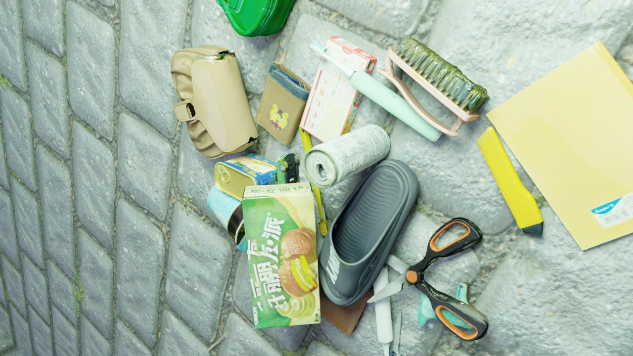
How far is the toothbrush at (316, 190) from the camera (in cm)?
76.4
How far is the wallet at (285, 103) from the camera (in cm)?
76.4
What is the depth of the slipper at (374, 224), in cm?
70.1
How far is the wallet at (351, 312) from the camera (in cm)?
82.8
